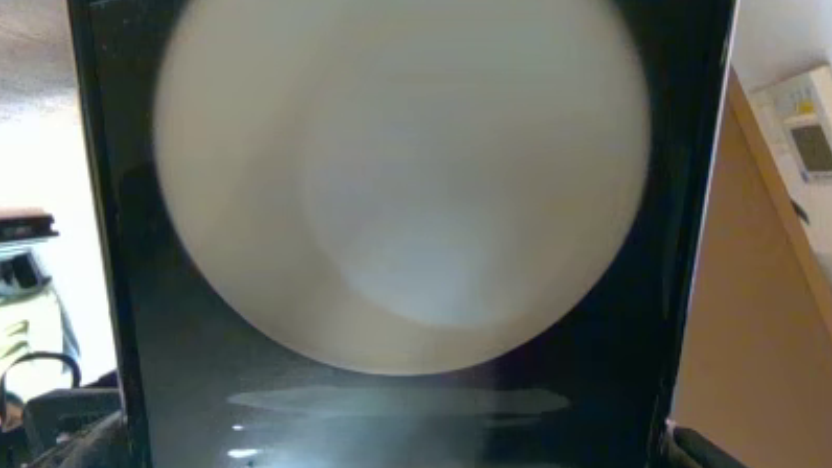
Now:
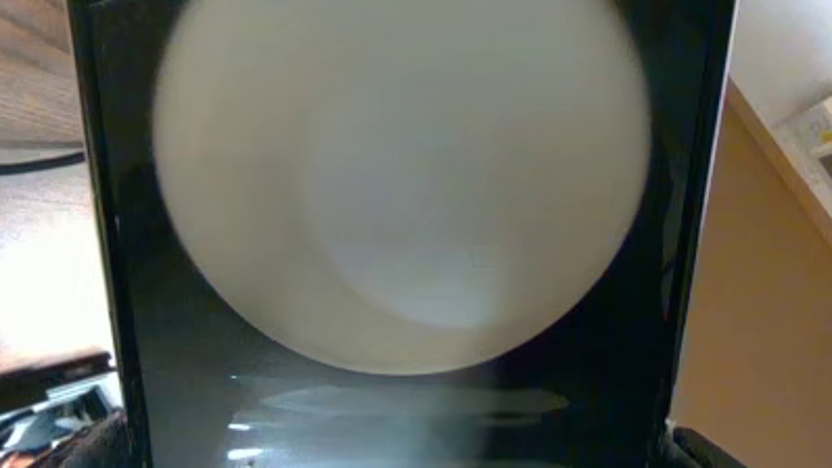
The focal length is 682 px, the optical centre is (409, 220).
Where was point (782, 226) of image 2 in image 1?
[740, 191]
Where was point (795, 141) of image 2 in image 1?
[770, 108]
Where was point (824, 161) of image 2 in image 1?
[795, 133]
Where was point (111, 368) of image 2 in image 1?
[52, 232]
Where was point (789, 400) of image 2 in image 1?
[712, 355]
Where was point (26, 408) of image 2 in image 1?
out of view
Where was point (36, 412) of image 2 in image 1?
out of view
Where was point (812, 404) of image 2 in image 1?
[732, 362]
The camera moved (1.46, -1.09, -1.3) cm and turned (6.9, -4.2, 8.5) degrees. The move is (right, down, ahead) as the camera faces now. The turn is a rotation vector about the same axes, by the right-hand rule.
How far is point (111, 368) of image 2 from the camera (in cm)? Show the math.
Same point in image 1: (52, 232)
Lens distortion: small
With the camera's turn undone = (52, 232) rotated by (-6.9, 4.2, -8.5) degrees = (120, 361)
Shift in x = 120 - 111 = 9 px, too small to triangulate
Depth ~ 68.3 cm
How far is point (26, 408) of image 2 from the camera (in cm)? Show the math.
Same point in image 1: out of view, so can't triangulate
Depth ~ 54.7 cm
